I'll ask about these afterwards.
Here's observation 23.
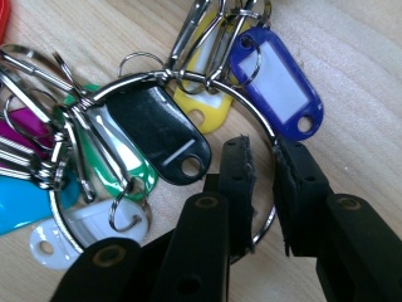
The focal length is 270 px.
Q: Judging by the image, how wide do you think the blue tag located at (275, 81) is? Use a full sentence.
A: To grasp the blue tag located at (275, 81), the gripper must open about 21 millimetres.
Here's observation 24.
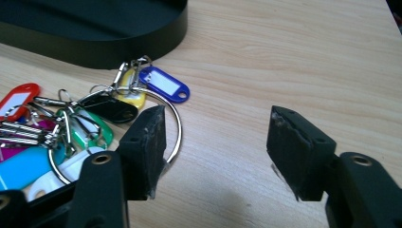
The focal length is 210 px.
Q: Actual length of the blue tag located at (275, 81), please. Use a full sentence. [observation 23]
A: From one end to the other, the blue tag located at (275, 81) is roughly 47 millimetres.
